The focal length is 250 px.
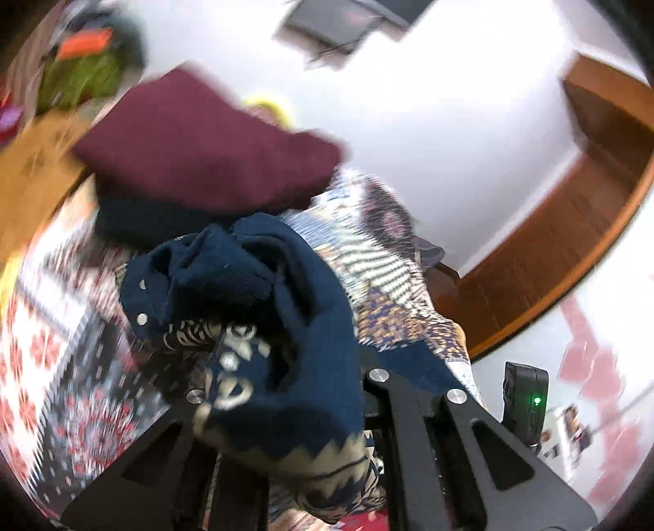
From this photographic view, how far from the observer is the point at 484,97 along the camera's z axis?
110.7cm

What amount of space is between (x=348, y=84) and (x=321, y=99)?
17.7cm

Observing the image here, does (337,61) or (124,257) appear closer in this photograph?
(124,257)

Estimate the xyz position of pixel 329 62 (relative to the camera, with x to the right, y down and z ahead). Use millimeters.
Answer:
(3, -1077, 1015)

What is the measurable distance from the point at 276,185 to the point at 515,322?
1.366m

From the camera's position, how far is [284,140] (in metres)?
0.261

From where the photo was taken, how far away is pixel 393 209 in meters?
0.815

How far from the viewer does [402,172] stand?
1.543 meters

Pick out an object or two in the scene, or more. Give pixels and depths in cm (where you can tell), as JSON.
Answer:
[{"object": "wooden skirting", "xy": [551, 244]}, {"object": "maroon garment", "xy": [204, 143], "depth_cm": 20.3}]

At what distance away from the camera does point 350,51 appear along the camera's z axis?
3.042 feet

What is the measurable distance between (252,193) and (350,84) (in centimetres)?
129.6

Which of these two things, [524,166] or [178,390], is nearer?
[178,390]

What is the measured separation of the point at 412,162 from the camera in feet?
4.877

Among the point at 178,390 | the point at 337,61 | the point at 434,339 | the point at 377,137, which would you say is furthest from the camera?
the point at 377,137

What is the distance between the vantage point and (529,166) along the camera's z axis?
1.442 metres

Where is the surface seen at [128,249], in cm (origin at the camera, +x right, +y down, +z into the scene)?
(-25.9, -2.0, 24.9)

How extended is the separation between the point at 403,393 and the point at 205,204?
0.221 m

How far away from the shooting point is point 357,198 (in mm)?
705
